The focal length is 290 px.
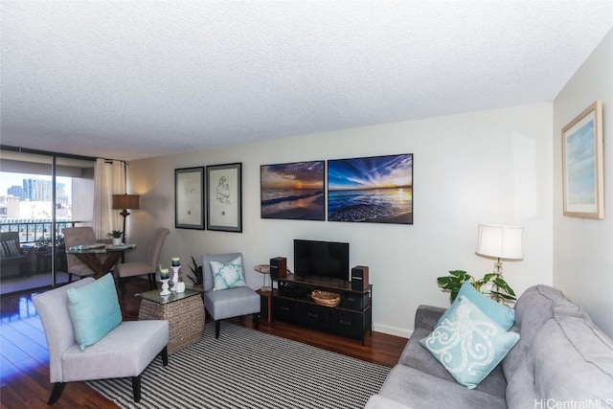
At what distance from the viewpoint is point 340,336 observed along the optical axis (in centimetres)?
330

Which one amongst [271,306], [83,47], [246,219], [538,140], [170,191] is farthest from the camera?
[170,191]

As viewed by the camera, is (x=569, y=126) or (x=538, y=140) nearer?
(x=569, y=126)

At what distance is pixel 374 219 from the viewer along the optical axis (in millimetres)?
3412

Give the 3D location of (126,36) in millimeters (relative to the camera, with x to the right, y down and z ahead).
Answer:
(-983, -918, 1581)

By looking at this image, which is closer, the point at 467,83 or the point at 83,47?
the point at 83,47

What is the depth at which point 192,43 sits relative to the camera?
164 centimetres

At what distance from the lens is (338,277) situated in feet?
11.3

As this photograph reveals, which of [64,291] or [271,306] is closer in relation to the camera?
[64,291]

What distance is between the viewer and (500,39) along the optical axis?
162 centimetres

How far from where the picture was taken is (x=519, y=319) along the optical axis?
1.88 m

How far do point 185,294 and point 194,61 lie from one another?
2364 mm

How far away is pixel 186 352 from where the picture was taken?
9.73ft

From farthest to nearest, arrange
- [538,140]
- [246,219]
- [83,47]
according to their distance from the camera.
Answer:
[246,219], [538,140], [83,47]

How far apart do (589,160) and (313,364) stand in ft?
8.64

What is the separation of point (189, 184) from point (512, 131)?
15.3ft

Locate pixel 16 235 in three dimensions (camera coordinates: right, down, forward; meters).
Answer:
(-4.83, 0.51, 4.81)

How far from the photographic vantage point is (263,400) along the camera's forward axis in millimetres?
2230

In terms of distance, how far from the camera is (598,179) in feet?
5.46

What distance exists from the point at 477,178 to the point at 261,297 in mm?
2884

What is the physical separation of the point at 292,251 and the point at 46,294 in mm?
2554

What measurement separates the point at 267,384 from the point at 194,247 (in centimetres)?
323

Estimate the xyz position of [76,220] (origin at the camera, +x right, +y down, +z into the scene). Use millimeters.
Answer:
(-4329, 306, 5426)
